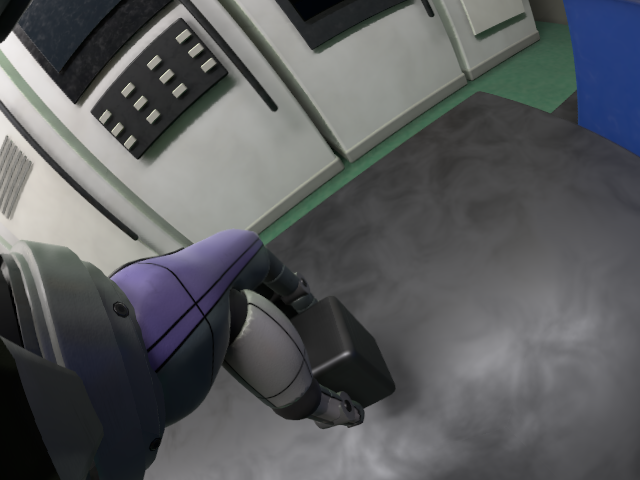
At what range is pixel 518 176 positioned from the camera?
0.810 ft

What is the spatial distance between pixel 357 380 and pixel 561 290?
0.183 metres

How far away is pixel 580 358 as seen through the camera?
0.125 m

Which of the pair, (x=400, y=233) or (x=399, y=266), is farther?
(x=400, y=233)

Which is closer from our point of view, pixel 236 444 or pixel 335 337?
pixel 335 337

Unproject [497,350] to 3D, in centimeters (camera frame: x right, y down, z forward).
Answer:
(13.7, 8.5, 17.1)

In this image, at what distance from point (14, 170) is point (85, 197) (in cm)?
60.7

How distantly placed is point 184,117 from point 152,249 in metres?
0.840

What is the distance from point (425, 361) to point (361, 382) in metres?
0.098

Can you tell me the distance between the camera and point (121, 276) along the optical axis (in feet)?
0.201

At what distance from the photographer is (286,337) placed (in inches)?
3.55

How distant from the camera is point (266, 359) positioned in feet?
0.274

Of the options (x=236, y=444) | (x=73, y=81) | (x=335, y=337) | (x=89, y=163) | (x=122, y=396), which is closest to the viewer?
(x=122, y=396)

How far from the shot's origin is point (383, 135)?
156.6 cm

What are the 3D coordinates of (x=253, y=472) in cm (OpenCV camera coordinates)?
(-6.7, 23.4, 20.4)

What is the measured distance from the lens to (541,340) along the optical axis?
0.153 m

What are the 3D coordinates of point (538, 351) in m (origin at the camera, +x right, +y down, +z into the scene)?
(0.164, 0.084, 0.150)

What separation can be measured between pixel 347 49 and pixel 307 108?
1.659ft

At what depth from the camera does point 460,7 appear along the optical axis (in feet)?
3.805

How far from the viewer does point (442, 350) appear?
198mm

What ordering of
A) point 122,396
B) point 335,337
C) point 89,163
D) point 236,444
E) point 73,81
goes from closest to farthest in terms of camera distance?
point 122,396
point 335,337
point 236,444
point 73,81
point 89,163

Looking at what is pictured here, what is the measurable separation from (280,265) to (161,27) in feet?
4.747

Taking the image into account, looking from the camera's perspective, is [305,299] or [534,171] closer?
[305,299]
